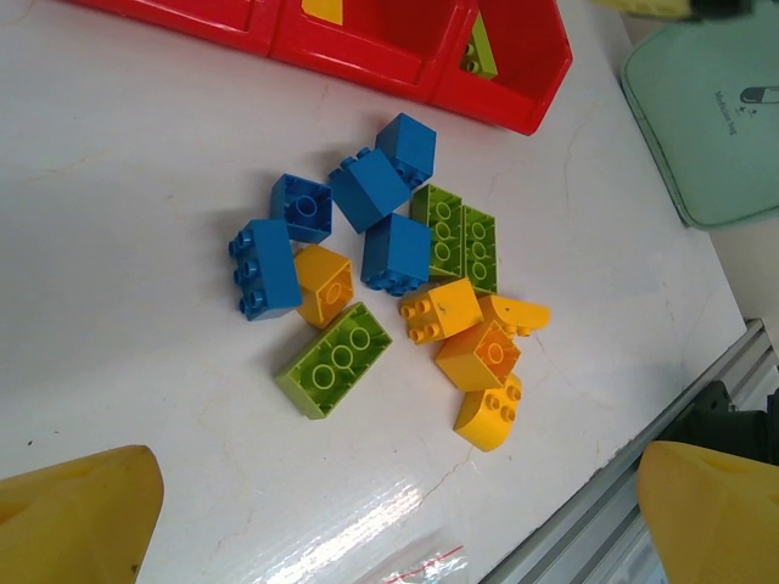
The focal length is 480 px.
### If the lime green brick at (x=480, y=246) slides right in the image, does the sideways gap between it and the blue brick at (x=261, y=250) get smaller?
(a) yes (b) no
b

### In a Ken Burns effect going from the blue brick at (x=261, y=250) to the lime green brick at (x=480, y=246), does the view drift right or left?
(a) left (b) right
b

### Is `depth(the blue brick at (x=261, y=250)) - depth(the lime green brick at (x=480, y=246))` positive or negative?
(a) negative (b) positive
a

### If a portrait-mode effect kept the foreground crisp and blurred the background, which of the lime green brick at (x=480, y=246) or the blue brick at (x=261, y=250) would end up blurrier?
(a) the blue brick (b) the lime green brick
b

